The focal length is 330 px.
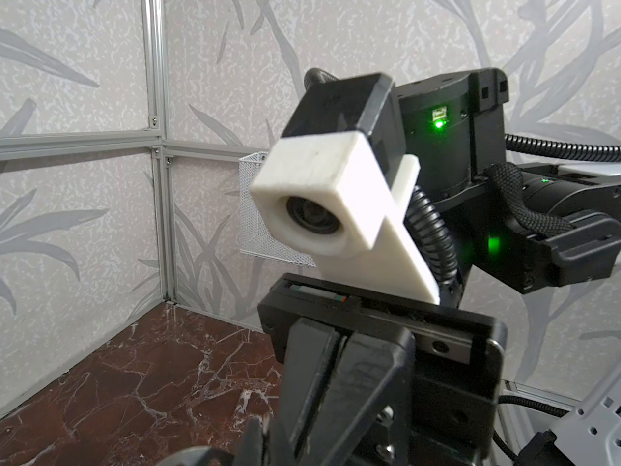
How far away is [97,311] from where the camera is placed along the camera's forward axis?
66.1 cm

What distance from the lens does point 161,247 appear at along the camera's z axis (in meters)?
0.825

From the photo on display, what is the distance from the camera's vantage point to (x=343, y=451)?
0.109 metres

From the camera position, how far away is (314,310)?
5.78 inches

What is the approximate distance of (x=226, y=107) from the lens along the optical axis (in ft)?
2.333

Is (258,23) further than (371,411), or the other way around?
(258,23)

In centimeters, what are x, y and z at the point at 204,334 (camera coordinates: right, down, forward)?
(-24.2, 21.3, 71.0)

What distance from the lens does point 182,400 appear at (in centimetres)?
53.7

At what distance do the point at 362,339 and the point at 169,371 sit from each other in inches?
23.08

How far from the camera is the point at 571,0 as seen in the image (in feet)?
1.775

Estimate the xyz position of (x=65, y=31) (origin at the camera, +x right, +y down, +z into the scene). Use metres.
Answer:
(-0.416, -0.318, 0.522)

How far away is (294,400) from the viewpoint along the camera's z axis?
0.120 metres

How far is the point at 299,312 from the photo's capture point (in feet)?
0.481

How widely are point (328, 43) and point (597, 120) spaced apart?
434mm

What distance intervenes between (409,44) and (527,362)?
1.942 ft

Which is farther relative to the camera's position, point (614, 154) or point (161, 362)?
point (161, 362)

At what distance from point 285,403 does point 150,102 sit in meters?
0.774

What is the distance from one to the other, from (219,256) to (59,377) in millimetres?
405

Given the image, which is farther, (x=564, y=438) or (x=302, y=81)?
(x=302, y=81)

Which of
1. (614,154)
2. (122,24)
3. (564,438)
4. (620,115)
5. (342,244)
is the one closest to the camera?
(342,244)

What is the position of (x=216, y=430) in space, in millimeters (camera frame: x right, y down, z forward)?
(-151, 295, 499)

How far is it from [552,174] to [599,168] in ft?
0.078

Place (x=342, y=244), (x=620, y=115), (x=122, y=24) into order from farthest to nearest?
(x=122, y=24) → (x=620, y=115) → (x=342, y=244)
